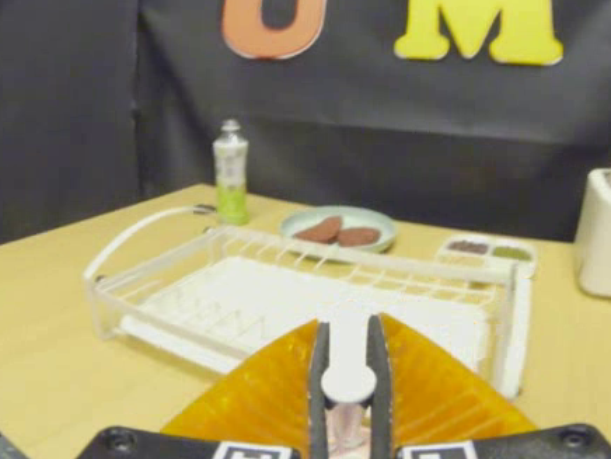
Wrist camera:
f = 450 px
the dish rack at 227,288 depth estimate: 574 millimetres
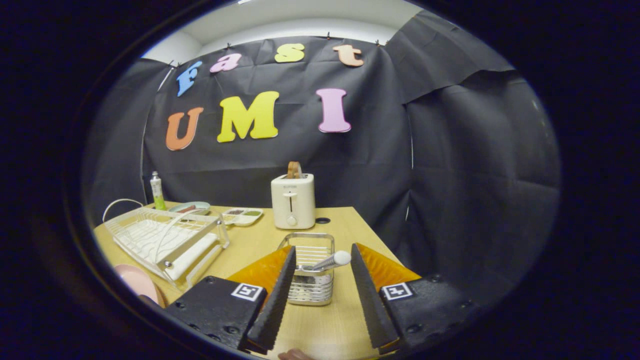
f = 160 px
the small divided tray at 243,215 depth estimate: 525 millimetres
